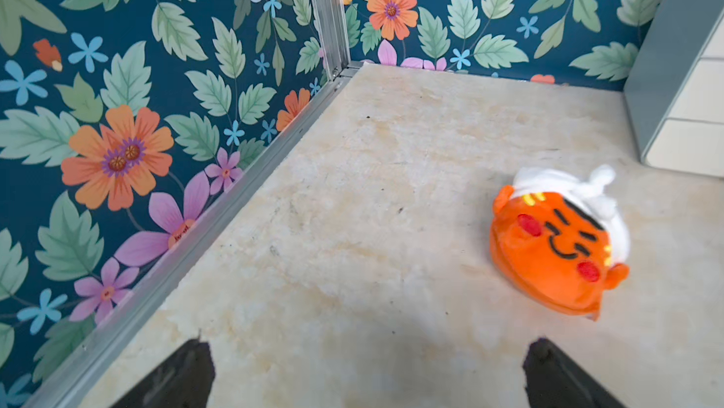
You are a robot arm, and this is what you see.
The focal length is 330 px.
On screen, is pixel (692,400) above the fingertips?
No
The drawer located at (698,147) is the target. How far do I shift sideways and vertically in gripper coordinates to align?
Right by 304 millimetres, down by 35 millimetres
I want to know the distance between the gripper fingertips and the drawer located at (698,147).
About 376 millimetres
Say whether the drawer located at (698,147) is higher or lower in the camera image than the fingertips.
Higher
